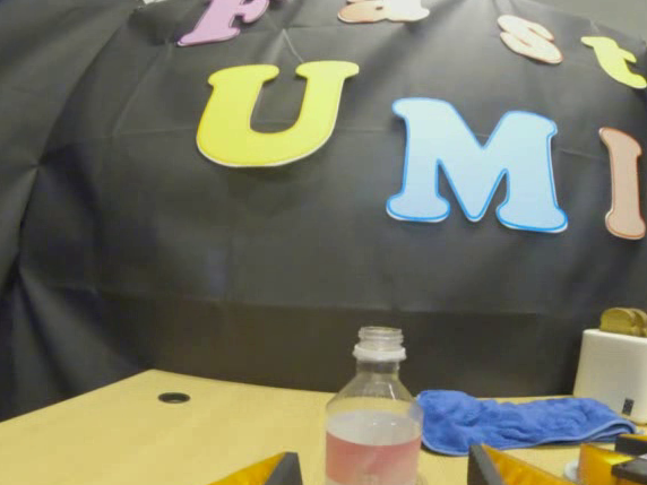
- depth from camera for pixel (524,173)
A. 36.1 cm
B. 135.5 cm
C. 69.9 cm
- C
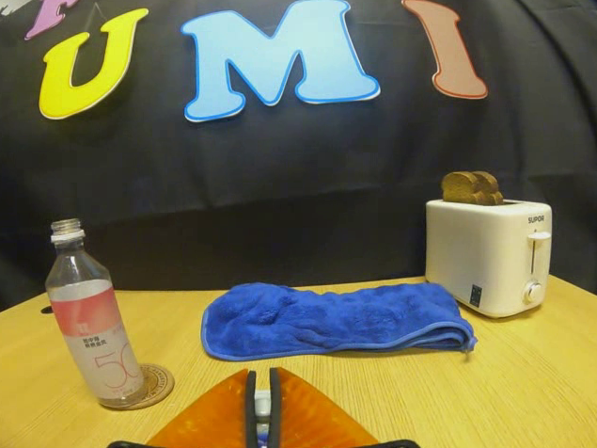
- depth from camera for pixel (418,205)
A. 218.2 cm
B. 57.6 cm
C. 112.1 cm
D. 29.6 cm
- B
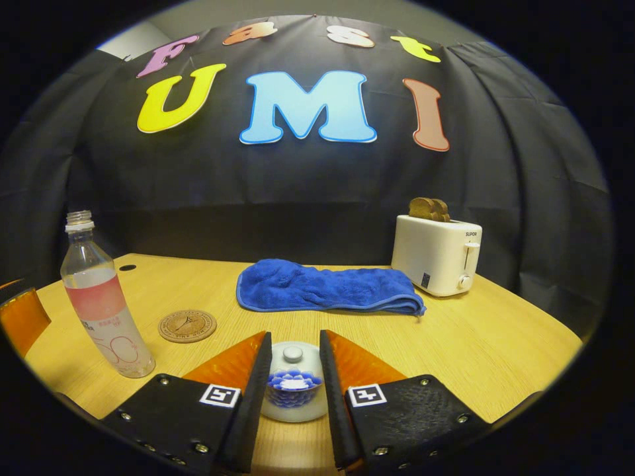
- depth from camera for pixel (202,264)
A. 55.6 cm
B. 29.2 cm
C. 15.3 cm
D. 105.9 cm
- A
